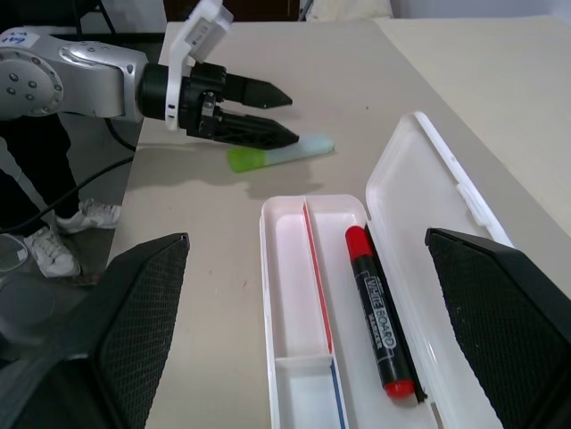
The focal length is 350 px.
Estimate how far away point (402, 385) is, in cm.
20.4
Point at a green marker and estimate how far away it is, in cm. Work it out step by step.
Pixel: (284, 153)
Edges: (228, 161), (333, 143)
Size in pixels = √((333 - 228)² + (161 - 143)²) = 107 px
Actual size ≈ 11.4 cm
Depth = focal length × actual size / size in pixels = 350 × 11.4 / 107 = 37.3 cm
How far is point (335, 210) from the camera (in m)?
0.310
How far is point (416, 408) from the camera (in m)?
0.204
